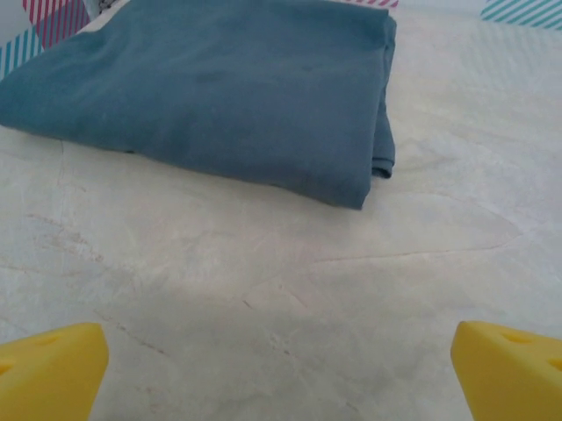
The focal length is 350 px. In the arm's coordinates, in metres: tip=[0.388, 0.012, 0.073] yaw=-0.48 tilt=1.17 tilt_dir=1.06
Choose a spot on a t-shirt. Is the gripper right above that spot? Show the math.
T-shirt: pixel (229, 88)
Spot straight below the gripper: (268, 393)
Offset right in the picture ≈ -0.024 m
Offset up in the picture ≈ 0.144 m
Picture right, in the arm's axes = (cos(yaw), sin(yaw)) = (cos(-0.48), sin(-0.48)) = (0.887, -0.462)
Picture up, in the arm's axes = (-sin(yaw), cos(yaw)) = (0.462, 0.887)
Move = offset right · picture right + offset up · picture up = -0.024 · (0.887, -0.462) + 0.144 · (0.462, 0.887) = (0.045, 0.139) m
New position = tip + move = (0.388, 0.012) + (0.045, 0.139) = (0.433, 0.151) m
Length of the move = √(0.045² + 0.139²) = 0.146 m
Lined up (within 0.02 m)? 0.146 ≥ 0.02, so no
